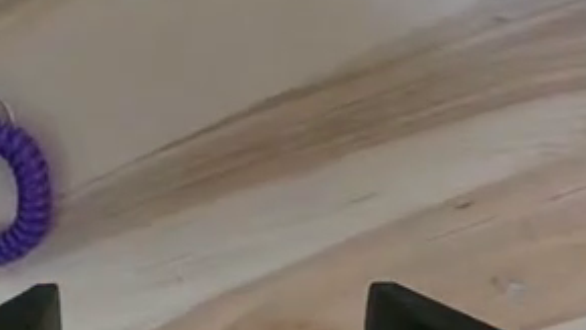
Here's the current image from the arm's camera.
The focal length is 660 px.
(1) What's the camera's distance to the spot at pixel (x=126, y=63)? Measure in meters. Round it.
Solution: Maybe 0.17 meters.
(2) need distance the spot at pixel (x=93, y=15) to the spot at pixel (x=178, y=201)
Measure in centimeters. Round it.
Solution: My estimate is 6 centimeters.
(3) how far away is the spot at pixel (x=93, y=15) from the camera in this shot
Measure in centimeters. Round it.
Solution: Around 17 centimeters.
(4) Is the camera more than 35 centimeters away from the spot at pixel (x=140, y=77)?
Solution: Nope
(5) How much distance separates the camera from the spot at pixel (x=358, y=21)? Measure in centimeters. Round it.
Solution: Around 17 centimeters.
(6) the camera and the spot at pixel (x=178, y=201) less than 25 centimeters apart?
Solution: Yep
